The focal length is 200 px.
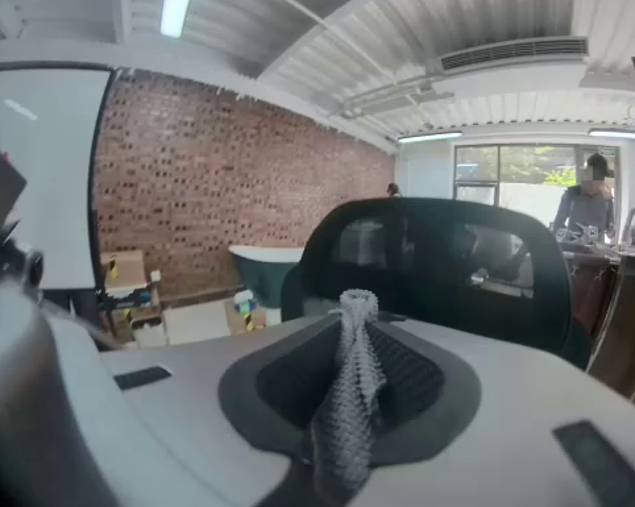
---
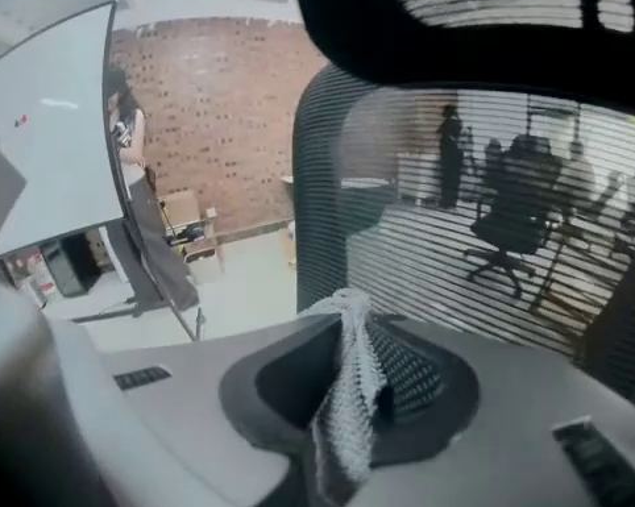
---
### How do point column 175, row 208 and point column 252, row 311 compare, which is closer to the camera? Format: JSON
{"answer": "point column 252, row 311"}

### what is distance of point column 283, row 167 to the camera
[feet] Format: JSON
{"answer_ft": 6.8}

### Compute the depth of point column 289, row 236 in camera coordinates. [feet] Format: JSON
{"answer_ft": 5.7}

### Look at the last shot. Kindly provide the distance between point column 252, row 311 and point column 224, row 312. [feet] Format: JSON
{"answer_ft": 0.7}

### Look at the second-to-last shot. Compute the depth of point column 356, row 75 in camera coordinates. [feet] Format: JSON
{"answer_ft": 6.0}

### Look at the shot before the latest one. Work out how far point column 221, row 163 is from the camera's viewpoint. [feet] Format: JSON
{"answer_ft": 6.5}

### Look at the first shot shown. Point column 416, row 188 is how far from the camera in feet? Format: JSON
{"answer_ft": 12.5}

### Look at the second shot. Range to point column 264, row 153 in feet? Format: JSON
{"answer_ft": 6.3}

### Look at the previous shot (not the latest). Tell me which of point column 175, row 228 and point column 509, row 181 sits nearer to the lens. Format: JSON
{"answer": "point column 175, row 228"}

